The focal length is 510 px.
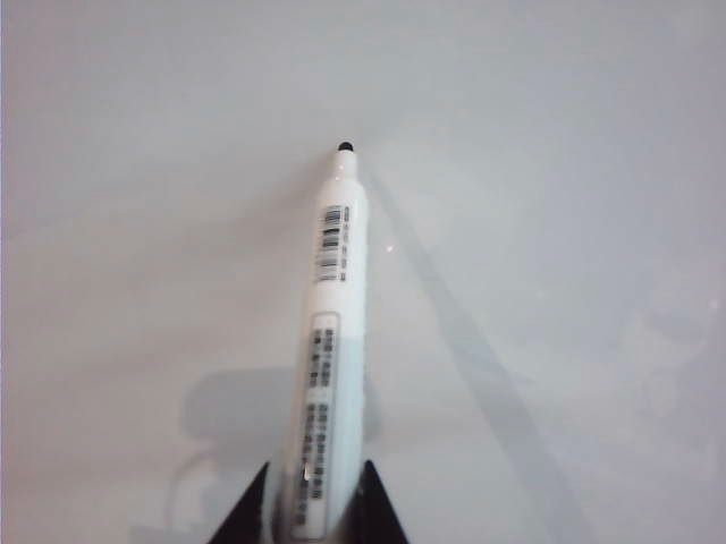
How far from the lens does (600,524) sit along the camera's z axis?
17.7cm

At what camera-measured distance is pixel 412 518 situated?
0.661 feet

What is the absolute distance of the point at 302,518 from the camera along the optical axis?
0.078 meters
